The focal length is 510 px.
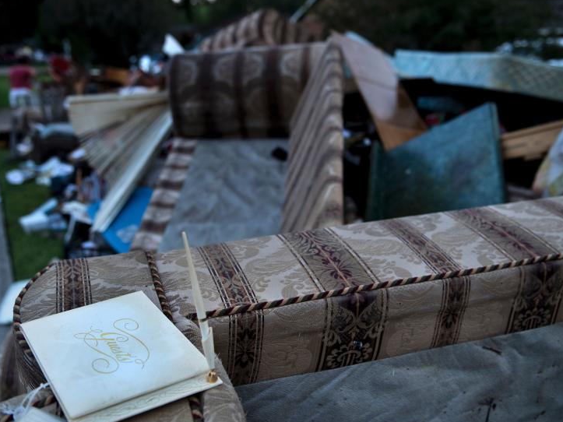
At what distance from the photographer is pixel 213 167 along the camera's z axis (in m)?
3.78

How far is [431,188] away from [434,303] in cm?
162

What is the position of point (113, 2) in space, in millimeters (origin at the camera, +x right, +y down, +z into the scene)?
(-4210, -5213, 12569)

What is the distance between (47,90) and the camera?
817 cm

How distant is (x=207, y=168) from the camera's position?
148 inches

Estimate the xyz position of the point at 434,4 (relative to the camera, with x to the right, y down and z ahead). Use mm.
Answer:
(2016, -2732, 6718)

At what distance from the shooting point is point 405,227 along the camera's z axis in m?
1.33

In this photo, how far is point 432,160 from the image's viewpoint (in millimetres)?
2749

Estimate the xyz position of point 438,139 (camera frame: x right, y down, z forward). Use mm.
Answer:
(863, -392, 2804)

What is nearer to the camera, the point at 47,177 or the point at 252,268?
the point at 252,268

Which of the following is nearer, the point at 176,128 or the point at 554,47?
the point at 176,128

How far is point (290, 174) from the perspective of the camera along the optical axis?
3268 mm

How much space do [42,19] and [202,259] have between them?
15.3 m

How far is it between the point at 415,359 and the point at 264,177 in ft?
8.42

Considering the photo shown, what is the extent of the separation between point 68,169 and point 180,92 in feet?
7.16

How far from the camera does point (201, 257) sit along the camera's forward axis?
1.20 meters

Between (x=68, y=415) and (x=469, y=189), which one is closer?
(x=68, y=415)

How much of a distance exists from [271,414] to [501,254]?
0.64 meters

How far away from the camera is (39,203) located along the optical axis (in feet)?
16.8

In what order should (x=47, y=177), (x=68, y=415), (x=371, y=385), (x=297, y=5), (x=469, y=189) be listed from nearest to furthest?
(x=68, y=415) → (x=371, y=385) → (x=469, y=189) → (x=47, y=177) → (x=297, y=5)

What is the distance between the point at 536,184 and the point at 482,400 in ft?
5.53

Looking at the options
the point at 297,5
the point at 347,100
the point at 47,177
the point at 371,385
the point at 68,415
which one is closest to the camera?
the point at 68,415

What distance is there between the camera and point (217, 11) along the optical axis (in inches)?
1101
